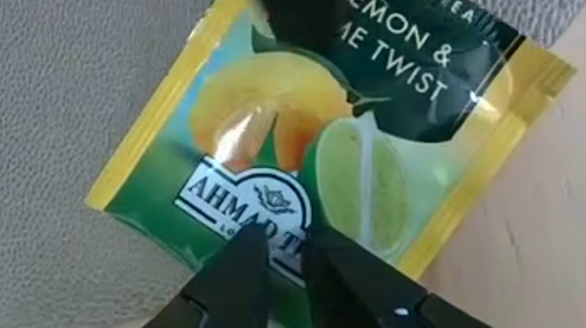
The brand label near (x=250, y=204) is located 1.5 cm from the end effector's fingertips.
